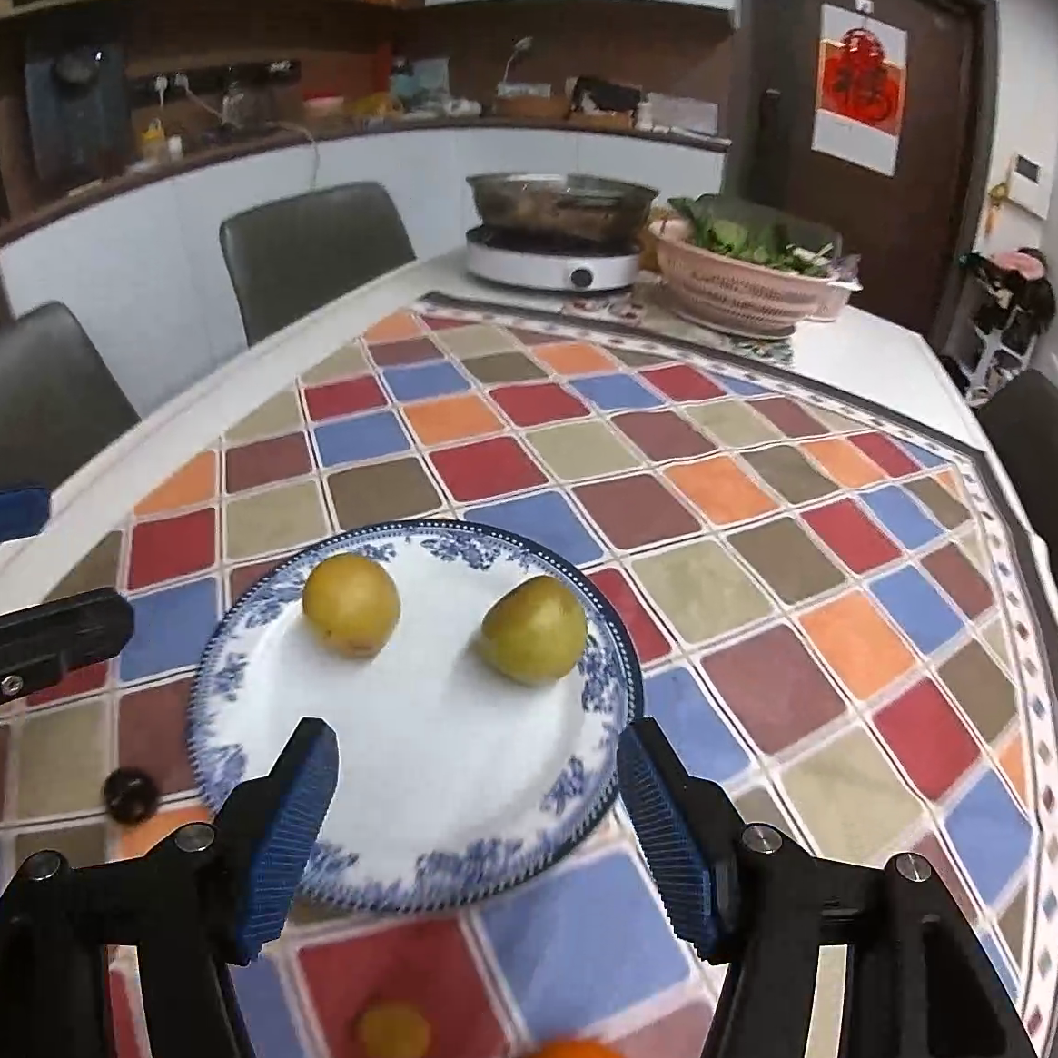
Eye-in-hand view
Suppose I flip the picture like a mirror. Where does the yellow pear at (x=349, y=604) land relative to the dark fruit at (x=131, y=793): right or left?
Left.
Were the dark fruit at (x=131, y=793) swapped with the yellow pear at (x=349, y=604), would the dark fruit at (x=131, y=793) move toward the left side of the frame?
No.
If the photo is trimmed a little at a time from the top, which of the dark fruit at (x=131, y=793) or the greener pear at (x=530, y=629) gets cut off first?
The greener pear.
